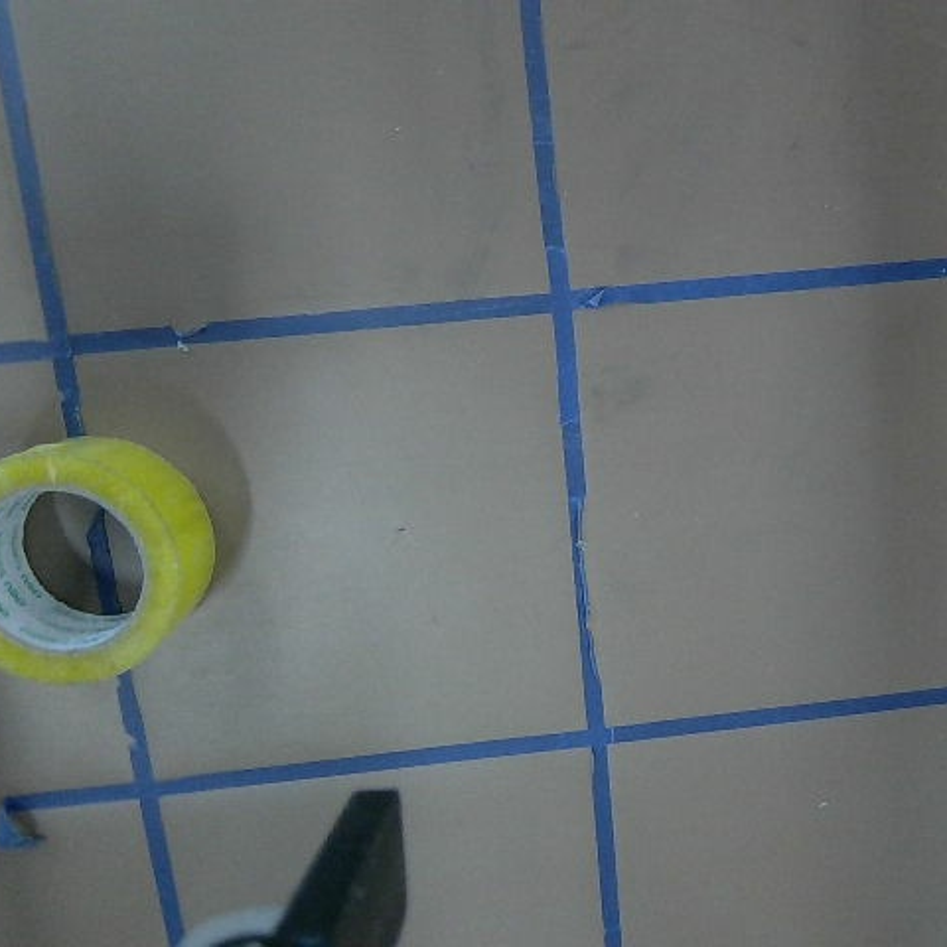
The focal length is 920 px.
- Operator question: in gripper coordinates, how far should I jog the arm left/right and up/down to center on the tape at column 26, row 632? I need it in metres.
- Left by 0.287 m; down by 0.047 m
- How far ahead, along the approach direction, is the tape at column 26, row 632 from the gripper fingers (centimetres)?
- Roughly 26.7 cm
